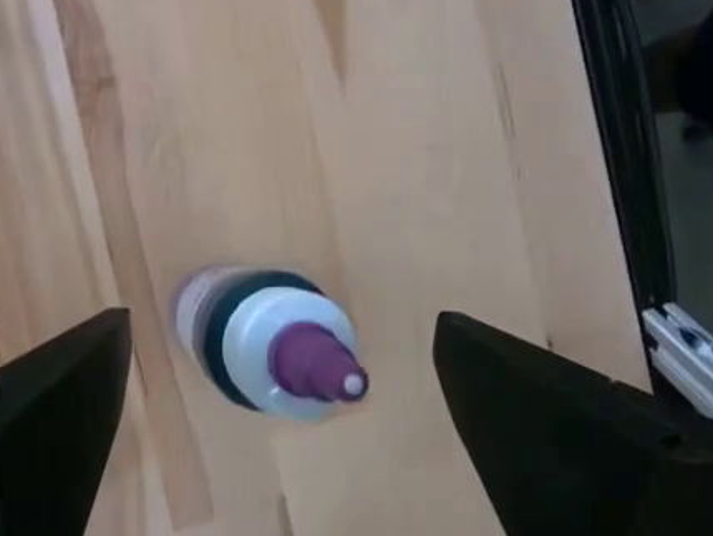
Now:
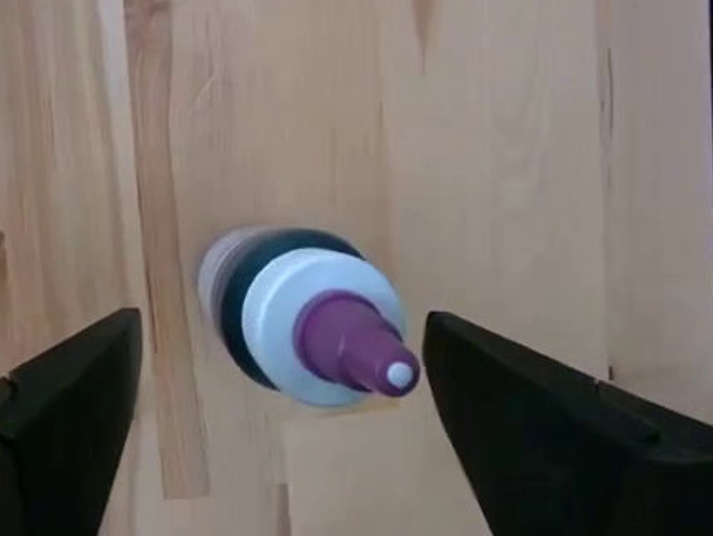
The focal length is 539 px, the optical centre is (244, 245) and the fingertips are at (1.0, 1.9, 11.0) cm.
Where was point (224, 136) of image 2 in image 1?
[179, 189]
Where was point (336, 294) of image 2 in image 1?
[299, 325]
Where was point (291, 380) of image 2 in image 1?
[270, 401]
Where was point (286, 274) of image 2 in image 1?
[256, 312]
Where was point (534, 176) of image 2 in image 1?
[458, 188]
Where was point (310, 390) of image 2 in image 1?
[288, 408]
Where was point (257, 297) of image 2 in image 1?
[234, 334]
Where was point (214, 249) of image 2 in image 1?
[187, 294]
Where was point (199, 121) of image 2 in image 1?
[155, 179]
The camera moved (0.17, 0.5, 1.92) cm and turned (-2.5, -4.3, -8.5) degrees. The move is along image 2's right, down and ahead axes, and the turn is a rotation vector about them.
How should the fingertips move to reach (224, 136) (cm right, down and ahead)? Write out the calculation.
Same point in image 1: (179, 189)
Lens distortion: small
Without the rotation = (179, 189) rotated by (2.5, 4.3, 8.5) degrees = (230, 160)
Disparity in y = 160 - 136 = 24 px
Pixels from centre = 160 - 245 = -85 px
Depth = (focal length * move down - pixels from centre * move ahead) / disparity = (539 * 0.5 - (-85) * 1.92) / 24 = (269.5 - (-163.2)) / 24 = 432.7 / 24 = 18.0 cm
Right of the camera = (x - centre x) * depth / focal length = (224 - 244) * 18.0 / 539 = -0.7 cm
Down from the camera = (y - centre y) * depth / focal length = (136 - 245) * 18.0 / 539 = -3.6 cm
Offset = (right, down, depth) - fingertips = (-0.7, -3.6, 18.0) - (1.0, 1.9, 11.0) = (-1.7, -5.5, 7.0) cm
Would closing now pinch that exact spot? no
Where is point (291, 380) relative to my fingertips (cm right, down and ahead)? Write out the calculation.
Same point in image 1: (270, 401)
Lens distortion: small
Without the rotation = (270, 401) rotated by (2.5, 4.3, 8.5) degrees = (289, 382)
Disparity in x = 289 - 291 = -2 px, too small to triangulate
Depth: about 9.2 cm
Right of the camera = (x - centre x) * depth / focal length = (291 - 244) * 9.2 / 539 = 0.8 cm
Down from the camera = (y - centre y) * depth / focal length = (380 - 245) * 9.2 / 539 = 2.3 cm
Offset = (right, down, depth) - fingertips = (0.8, 2.3, 9.2) - (1.0, 1.9, 11.0) = (-0.2, 0.4, -1.8) cm
Would closing now pinch that exact spot? yes
